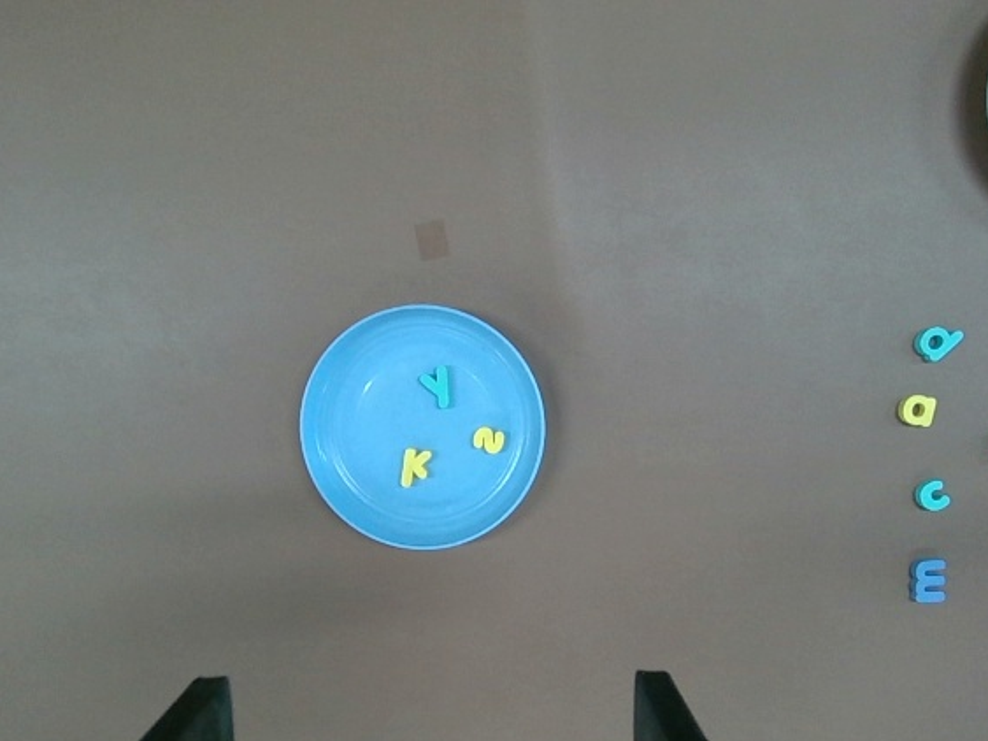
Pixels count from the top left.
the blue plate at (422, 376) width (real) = 19.7 centimetres
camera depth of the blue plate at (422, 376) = 56.0 centimetres
